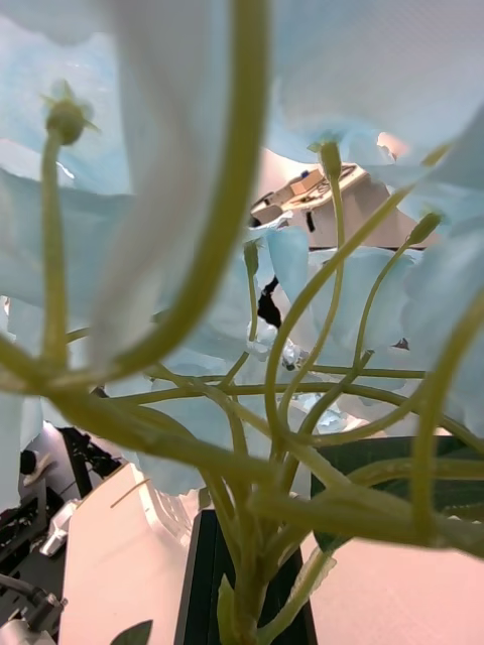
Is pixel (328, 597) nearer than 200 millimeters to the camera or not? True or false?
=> false
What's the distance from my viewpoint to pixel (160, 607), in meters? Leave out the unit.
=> 0.555
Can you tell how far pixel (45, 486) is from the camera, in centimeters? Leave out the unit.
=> 248.4
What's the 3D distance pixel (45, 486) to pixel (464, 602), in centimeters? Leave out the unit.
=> 265.4
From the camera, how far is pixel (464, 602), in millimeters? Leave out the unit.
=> 378
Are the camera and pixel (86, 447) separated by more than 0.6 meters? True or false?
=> true
